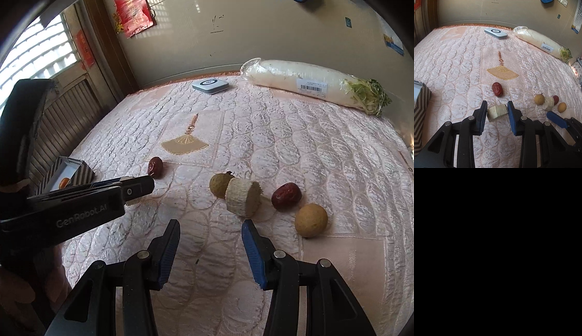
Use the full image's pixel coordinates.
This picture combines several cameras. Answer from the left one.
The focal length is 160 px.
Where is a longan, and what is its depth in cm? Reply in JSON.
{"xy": [217, 185], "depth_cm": 13.6}
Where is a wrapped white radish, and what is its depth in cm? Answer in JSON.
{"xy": [305, 83], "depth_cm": 20.6}
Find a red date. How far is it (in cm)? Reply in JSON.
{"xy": [286, 196], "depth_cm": 12.0}
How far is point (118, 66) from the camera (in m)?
0.516
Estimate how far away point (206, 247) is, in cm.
12.5
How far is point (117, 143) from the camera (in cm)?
27.8
